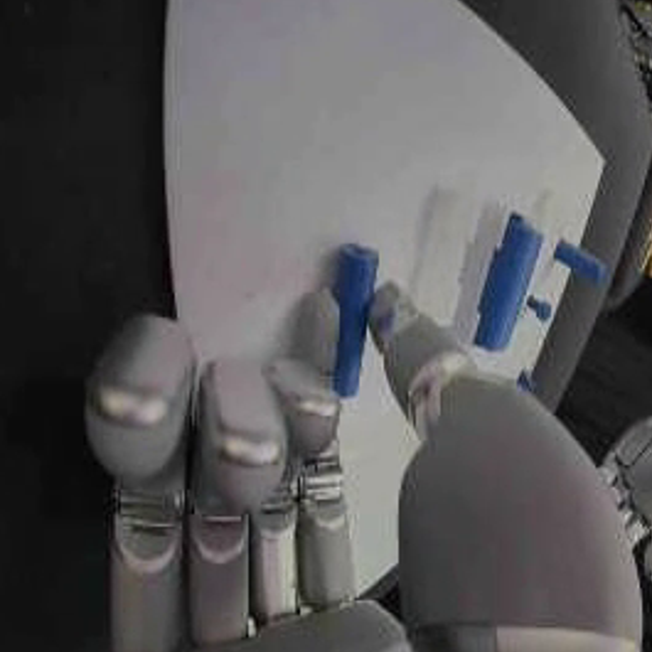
**Estimate the camera's range to the small blue peg seen at (353, 313).
(A) 198 mm (B) 131 mm**
B

**Estimate the camera's range to point (471, 212).
(A) 168 mm (B) 56 mm (C) 97 mm (D) 291 mm**
A

**Estimate the camera's range to point (178, 301).
(A) 105 mm (B) 187 mm**
A

